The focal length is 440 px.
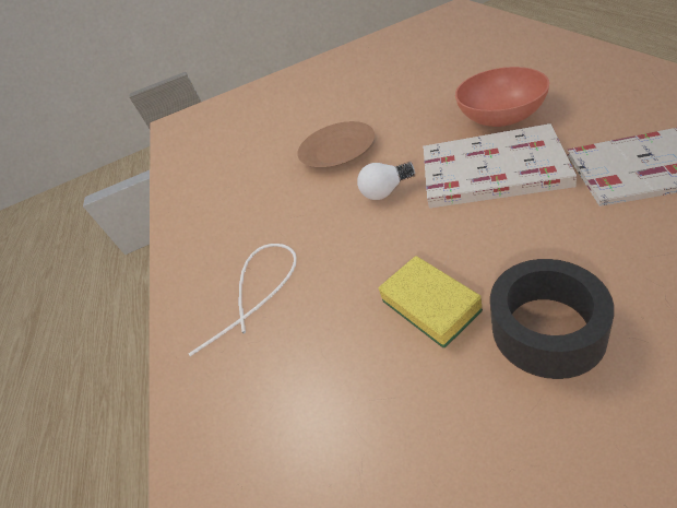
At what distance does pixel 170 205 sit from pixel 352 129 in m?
0.368

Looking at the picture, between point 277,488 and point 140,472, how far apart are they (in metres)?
1.361

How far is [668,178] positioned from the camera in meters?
0.523

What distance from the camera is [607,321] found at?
38.4 cm

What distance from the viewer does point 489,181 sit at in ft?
1.961

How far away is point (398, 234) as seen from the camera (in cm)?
60.6

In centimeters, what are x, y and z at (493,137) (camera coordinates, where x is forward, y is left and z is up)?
(66.7, -24.3, 18.4)

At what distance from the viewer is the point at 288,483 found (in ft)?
1.382

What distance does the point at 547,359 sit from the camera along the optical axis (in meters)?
0.393

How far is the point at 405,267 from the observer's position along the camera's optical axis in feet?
1.719

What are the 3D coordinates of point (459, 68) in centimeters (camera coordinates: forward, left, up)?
(90.1, -25.8, 39.7)

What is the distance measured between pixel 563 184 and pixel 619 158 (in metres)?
0.085

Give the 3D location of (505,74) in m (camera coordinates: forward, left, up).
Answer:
(0.748, -0.297, 0.319)

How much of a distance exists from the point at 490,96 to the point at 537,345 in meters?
0.532

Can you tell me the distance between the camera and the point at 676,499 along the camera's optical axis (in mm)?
328

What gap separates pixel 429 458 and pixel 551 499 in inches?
3.92

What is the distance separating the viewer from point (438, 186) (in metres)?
0.622

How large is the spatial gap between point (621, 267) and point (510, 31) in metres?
0.724
